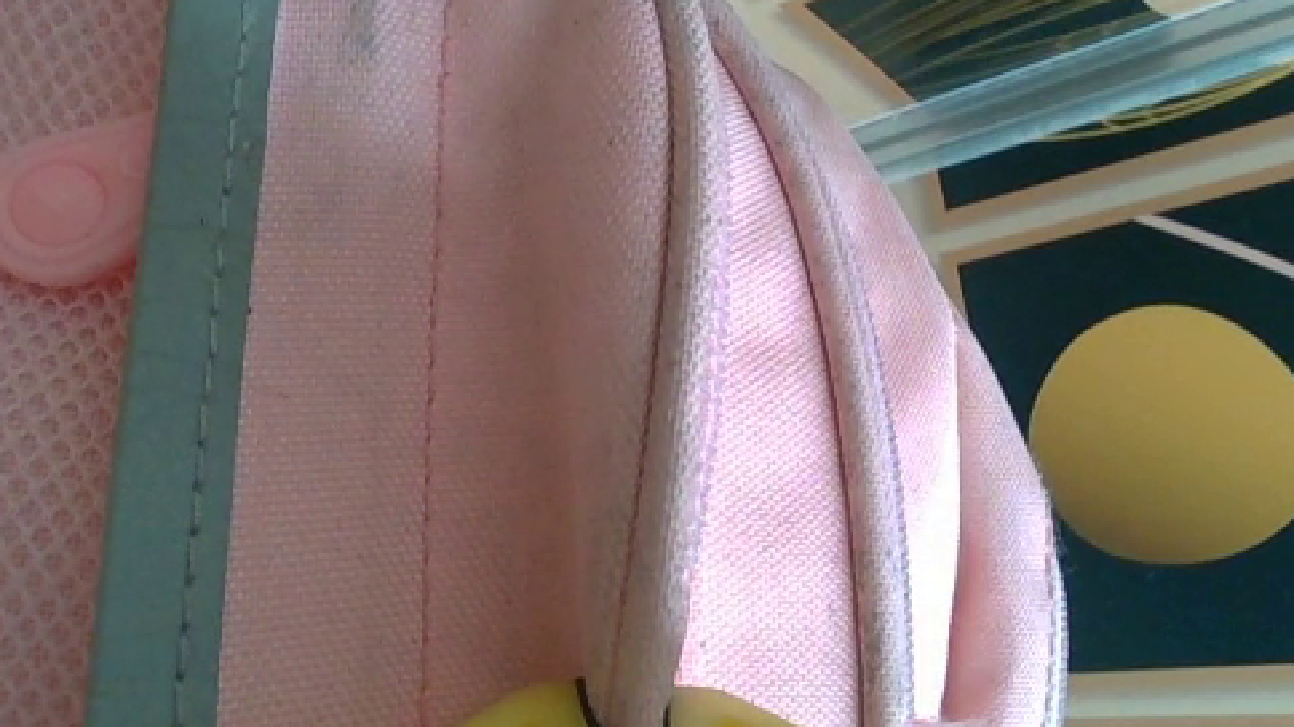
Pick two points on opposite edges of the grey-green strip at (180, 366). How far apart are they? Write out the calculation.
Physical size ≈ 1.0 cm
Edge pixels: (126, 361), (240, 373)
Size in pixels = sqrt((240 - 126)^2 + (373 - 361)^2) = 115 px
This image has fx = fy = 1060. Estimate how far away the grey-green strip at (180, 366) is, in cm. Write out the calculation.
Distance = focal length * physical size / size in pixels = 1060 * 1.0 / 115 = 9.2 cm
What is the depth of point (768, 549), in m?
0.12
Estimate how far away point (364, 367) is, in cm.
11.0
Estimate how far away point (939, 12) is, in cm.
65.4
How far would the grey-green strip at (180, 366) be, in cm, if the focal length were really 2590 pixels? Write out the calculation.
Distance = focal length * physical size / size in pixels = 2590 * 1.0 / 115 = 22.5 cm
